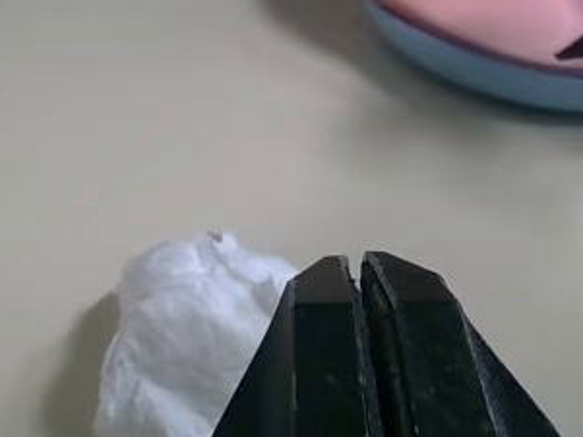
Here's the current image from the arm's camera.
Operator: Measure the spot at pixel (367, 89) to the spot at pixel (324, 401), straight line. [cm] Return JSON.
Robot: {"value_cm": 31.8}
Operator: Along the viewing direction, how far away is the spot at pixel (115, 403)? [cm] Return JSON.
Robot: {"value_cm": 17.7}
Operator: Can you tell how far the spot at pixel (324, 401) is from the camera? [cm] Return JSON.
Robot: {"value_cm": 6.6}
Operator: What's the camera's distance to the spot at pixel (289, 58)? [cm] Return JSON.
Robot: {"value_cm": 39.0}
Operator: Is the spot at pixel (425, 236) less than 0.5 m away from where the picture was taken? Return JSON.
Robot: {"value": true}
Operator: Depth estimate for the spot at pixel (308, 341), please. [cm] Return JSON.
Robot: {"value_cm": 7.2}
